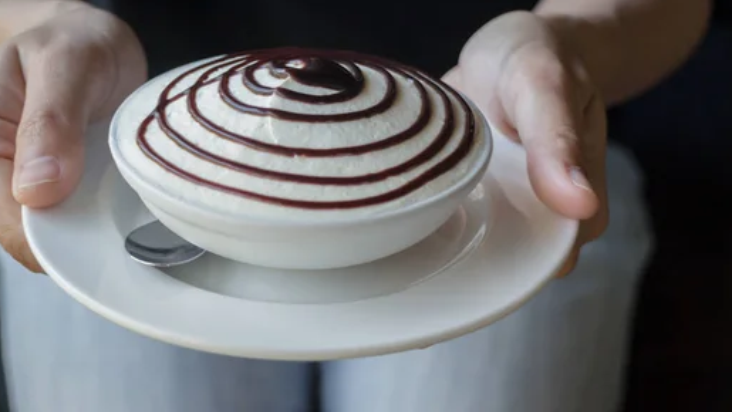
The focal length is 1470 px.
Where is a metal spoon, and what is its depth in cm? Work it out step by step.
Pixel: (159, 246)
Edges: (125, 239), (203, 253)
Apparent span = √((203 - 125)² + (253 - 239)²) = 79 px
True span ≈ 3.0 cm
Depth = focal length · true span / apparent span = 1470 · 3.0 / 79 = 55.8 cm
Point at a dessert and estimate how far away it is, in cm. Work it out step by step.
Pixel: (300, 154)
Edges: (110, 145), (488, 159)
Apparent span = √((488 - 110)² + (159 - 145)²) = 378 px
True span ≈ 13.7 cm
Depth = focal length · true span / apparent span = 1470 · 13.7 / 378 = 53.3 cm
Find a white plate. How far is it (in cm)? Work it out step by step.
Pixel: (306, 300)
Edges: (46, 270), (562, 262)
Apparent span = √((562 - 46)² + (270 - 262)²) = 516 px
True span ≈ 18.6 cm
Depth = focal length · true span / apparent span = 1470 · 18.6 / 516 = 53.0 cm
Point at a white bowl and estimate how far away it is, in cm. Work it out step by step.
Pixel: (303, 225)
Edges: (152, 213), (448, 216)
Apparent span = √((448 - 152)² + (216 - 213)²) = 296 px
True span ≈ 10.4 cm
Depth = focal length · true span / apparent span = 1470 · 10.4 / 296 = 51.6 cm
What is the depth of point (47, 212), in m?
0.55
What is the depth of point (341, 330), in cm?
50.1
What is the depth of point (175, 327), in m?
0.50
